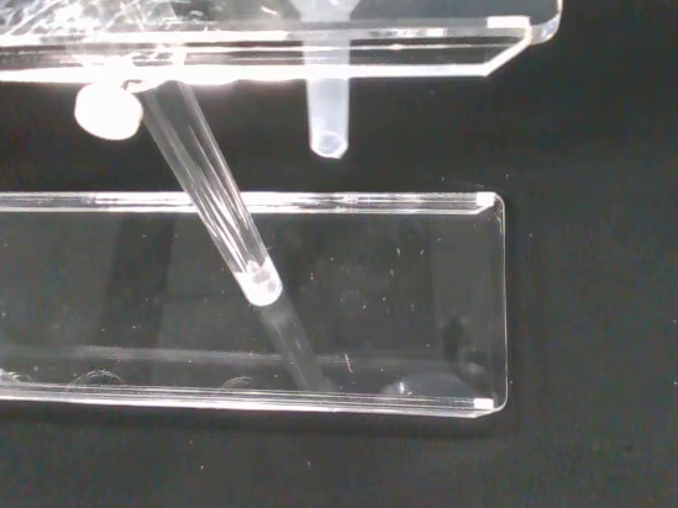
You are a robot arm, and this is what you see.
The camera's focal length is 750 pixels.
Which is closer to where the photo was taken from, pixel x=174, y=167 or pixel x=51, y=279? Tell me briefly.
That's pixel x=174, y=167.
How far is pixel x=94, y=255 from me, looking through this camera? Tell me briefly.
About 340mm from the camera.
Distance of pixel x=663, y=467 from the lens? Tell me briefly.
It's about 263mm away.
